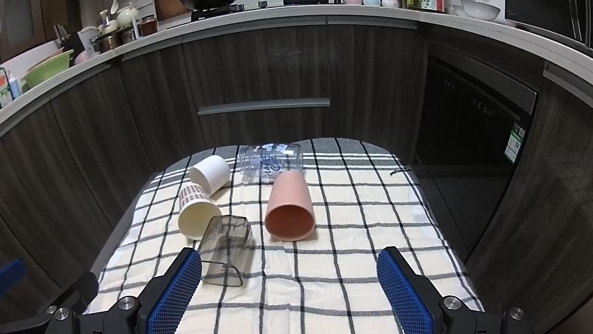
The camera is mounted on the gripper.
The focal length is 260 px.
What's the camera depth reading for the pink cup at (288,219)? 40.3 centimeters.
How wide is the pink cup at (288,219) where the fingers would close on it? 6.5 centimeters.
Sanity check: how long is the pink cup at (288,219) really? 11.7 centimeters.
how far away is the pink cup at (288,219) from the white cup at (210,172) 18.0 centimeters.
